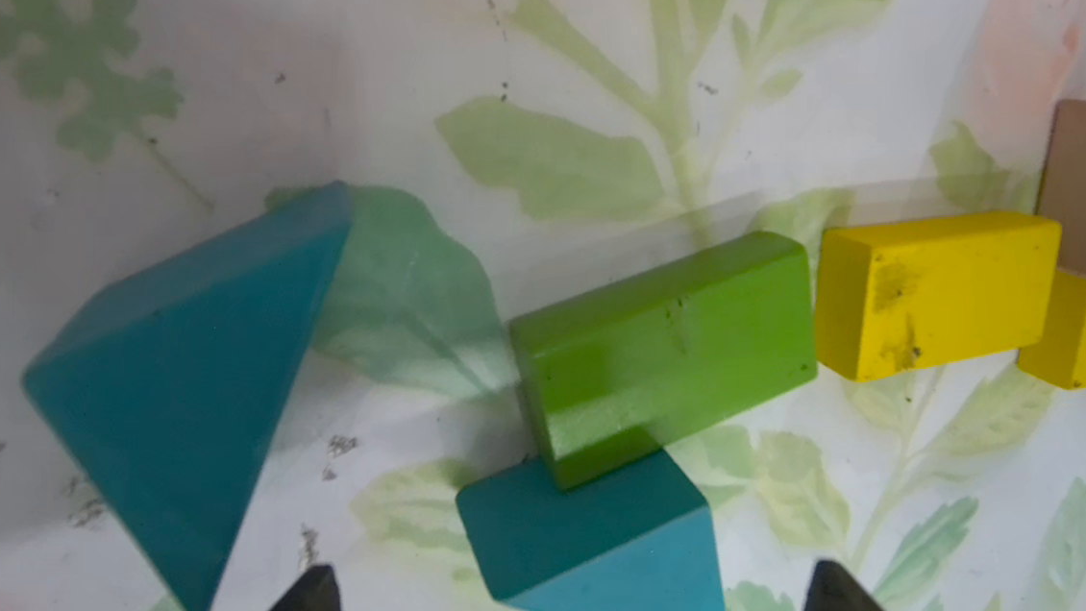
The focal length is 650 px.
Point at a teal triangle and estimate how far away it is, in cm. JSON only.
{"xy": [598, 572], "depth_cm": 11.1}
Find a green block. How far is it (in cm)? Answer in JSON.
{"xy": [665, 351], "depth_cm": 12.3}
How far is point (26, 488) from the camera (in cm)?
10.2
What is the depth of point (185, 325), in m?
0.08
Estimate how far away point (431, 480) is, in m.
0.13
